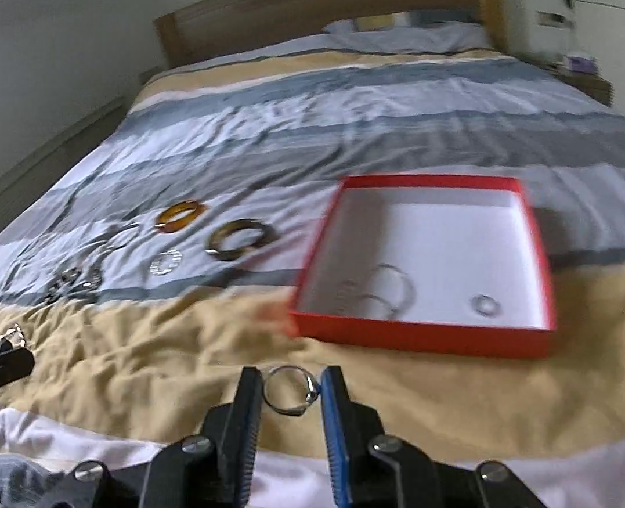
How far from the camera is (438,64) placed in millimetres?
1072

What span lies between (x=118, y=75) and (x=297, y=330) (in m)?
2.35

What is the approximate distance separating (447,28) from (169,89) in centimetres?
127.4

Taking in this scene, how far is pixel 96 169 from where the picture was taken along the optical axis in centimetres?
85.9

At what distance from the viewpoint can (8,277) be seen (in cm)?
48.8

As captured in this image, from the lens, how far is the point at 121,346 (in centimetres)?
31.1

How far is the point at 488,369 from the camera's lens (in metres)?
0.23

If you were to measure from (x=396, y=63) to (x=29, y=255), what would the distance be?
126.6cm

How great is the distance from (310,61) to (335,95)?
564 mm

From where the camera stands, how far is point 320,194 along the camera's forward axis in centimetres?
46.5

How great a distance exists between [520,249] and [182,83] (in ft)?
5.05

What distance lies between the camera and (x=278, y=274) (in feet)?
1.17

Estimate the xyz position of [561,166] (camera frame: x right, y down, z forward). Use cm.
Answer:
(35.8, -13.3, 41.0)

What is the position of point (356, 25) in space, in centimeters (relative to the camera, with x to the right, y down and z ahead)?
(22.6, -112.3, 147.9)

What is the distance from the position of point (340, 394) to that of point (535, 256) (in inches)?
10.05

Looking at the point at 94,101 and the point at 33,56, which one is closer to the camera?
the point at 33,56

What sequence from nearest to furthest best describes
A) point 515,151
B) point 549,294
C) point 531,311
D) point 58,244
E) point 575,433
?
point 575,433
point 549,294
point 531,311
point 515,151
point 58,244

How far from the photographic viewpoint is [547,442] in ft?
0.56

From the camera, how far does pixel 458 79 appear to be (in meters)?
0.86

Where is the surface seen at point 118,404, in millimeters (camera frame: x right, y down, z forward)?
(-165, 127, 251)

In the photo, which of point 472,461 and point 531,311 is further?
point 531,311

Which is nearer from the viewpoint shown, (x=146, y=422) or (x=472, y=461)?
(x=472, y=461)

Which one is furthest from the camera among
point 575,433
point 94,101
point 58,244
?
point 94,101
